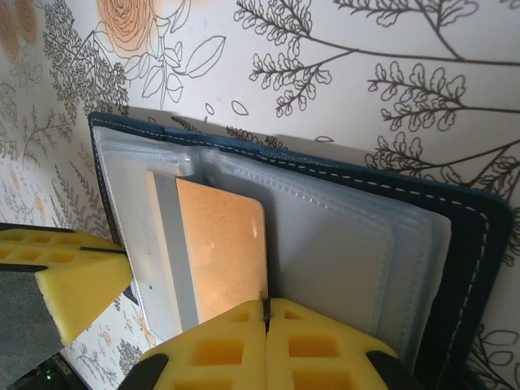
What lateral and vertical jog brings the TCP onto the line toward the half-withdrawn tan card at pixel (219, 244)? Reply in plain English.
Just 0.014 meters left and 0.016 meters up.
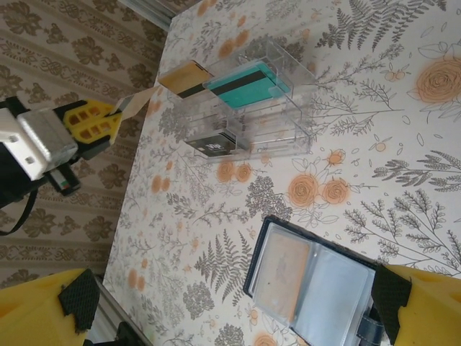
What lateral and vertical jog brings the TCP onto the line toward the thin pale card at pixel (140, 99)? Reply in plain English.
Just 0.111 meters left and 0.007 meters up.
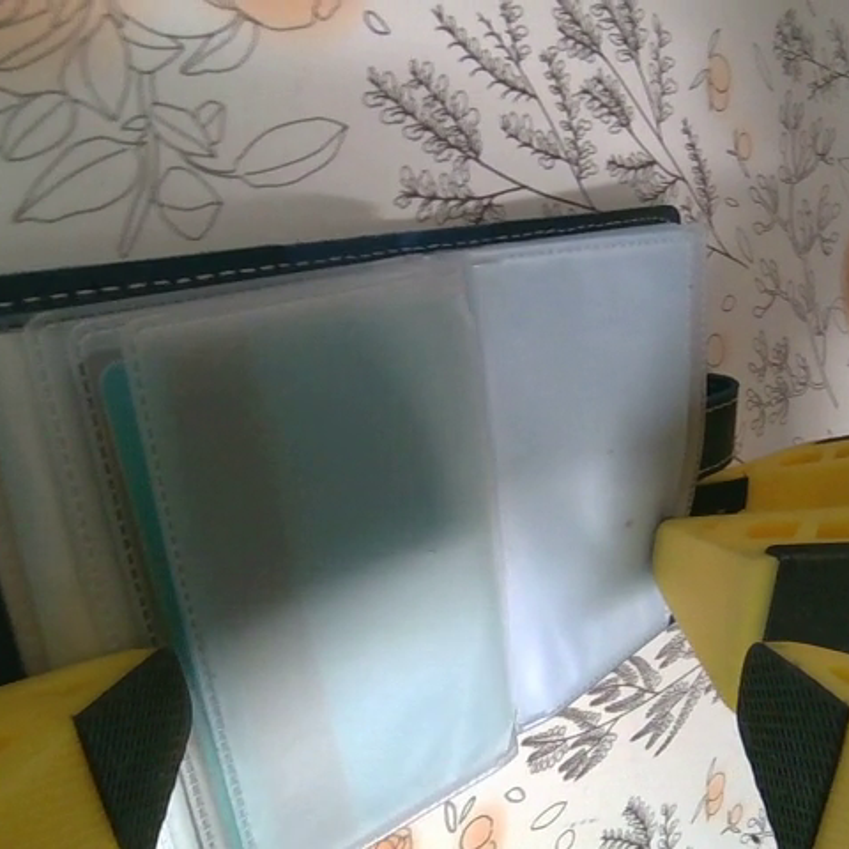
What lateral and vertical jog brings the TCP onto the line toward the teal card at pixel (145, 504)? Reply in plain English.
Just 0.041 meters left and 0.024 meters up.
